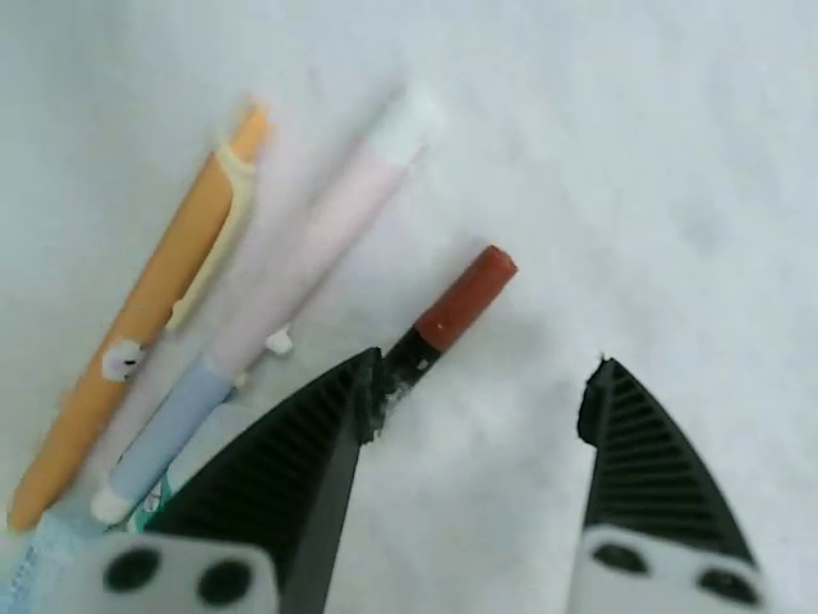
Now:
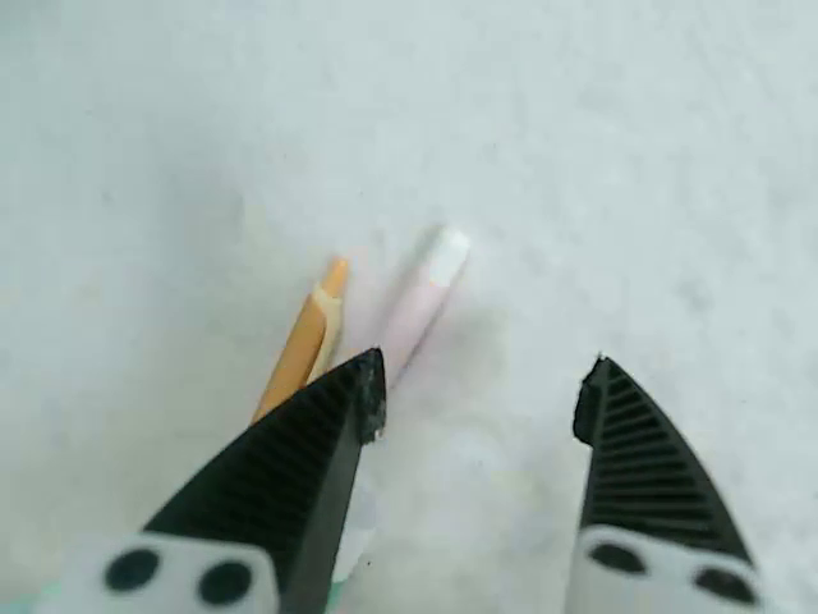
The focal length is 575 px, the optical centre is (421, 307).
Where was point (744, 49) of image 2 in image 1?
out of view
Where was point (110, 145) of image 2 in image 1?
out of view
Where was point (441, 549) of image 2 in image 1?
hidden
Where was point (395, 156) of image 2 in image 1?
out of view
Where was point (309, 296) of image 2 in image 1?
[212, 154]
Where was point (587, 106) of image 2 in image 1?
out of view
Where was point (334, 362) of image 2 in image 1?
[240, 241]
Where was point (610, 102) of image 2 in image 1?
out of view
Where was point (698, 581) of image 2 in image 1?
on the gripper
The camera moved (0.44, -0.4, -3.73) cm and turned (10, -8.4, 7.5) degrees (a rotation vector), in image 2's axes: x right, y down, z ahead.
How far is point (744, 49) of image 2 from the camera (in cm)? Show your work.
Match in image 1: out of view, so can't triangulate
Depth ≈ 16.3 cm
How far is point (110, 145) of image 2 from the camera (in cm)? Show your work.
Match in image 1: out of view, so can't triangulate
Depth ≈ 22.3 cm
